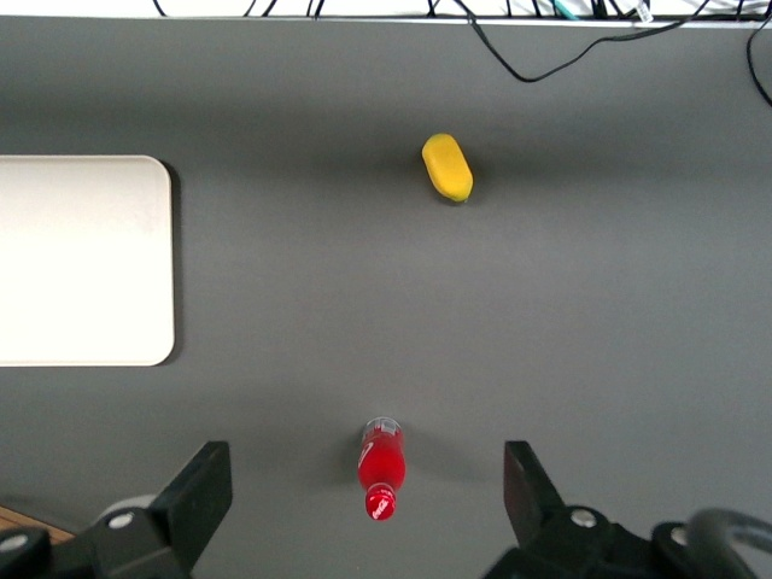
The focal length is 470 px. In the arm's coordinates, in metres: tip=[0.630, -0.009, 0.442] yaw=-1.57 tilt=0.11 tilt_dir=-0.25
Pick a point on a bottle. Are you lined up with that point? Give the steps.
Bottle: pixel (381, 461)
Where the gripper would land: (377, 322)
Gap right in the picture ≈ 0.003 m
Gap up in the picture ≈ -0.133 m
Picture right, in the arm's axes = (cos(yaw), sin(yaw)) = (cos(-1.57), sin(-1.57)) = (0.001, -1.000)
Picture up, in the arm's axes = (-sin(yaw), cos(yaw)) = (1.000, 0.001)
Move = gap right × picture right + gap up × picture up = 0.003 × (0.001, -1.000) + (-0.133) × (1.000, 0.001) = (-0.133, -0.003) m
Goal = tip + move = (0.630, -0.009) + (-0.133, -0.003) = (0.497, -0.012) m
Distance to move = √((-0.133)² + (-0.003)²) = 0.133 m
Lined up (within 0.02 m)? 0.133 ≥ 0.02, so no
